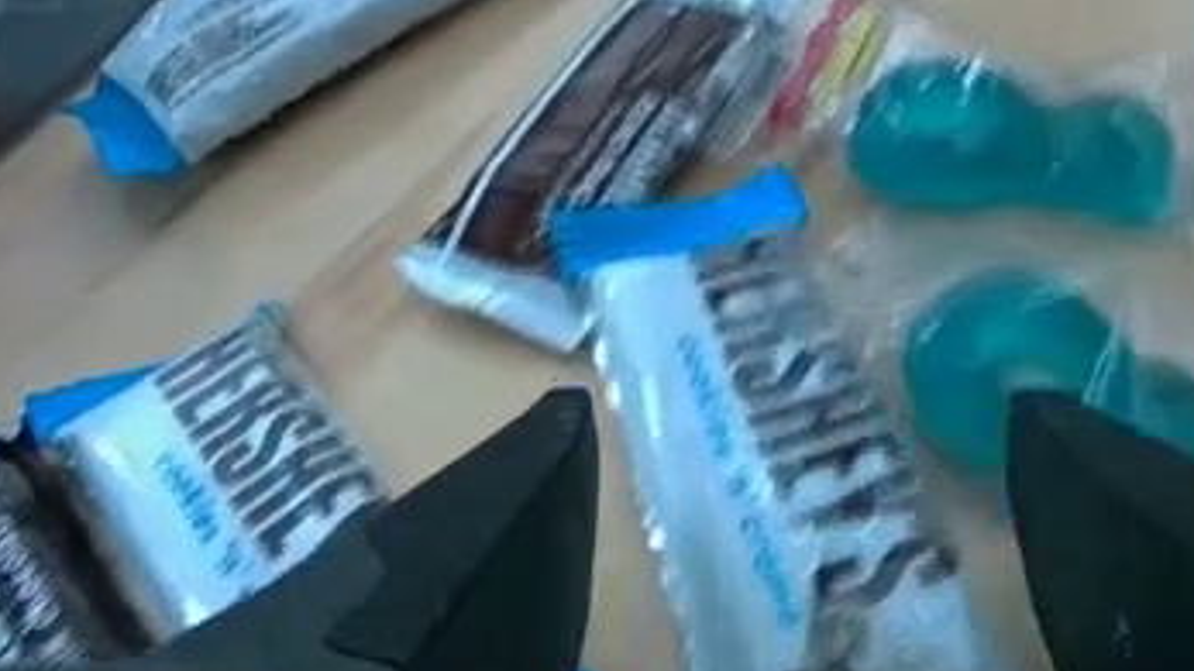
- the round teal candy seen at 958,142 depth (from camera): 14.9 cm
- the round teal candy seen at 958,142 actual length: 4.2 cm
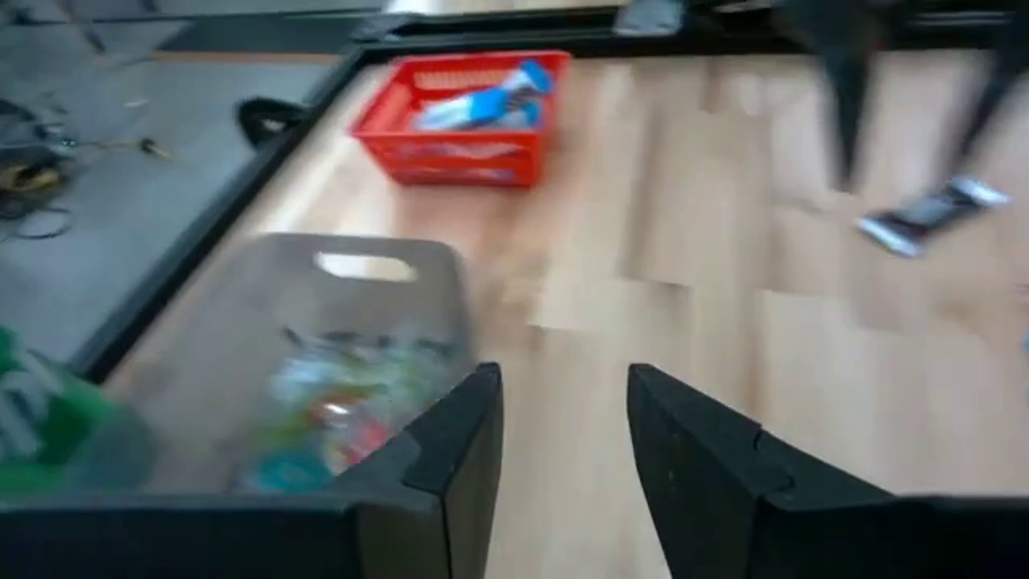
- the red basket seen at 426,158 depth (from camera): 39.7 cm
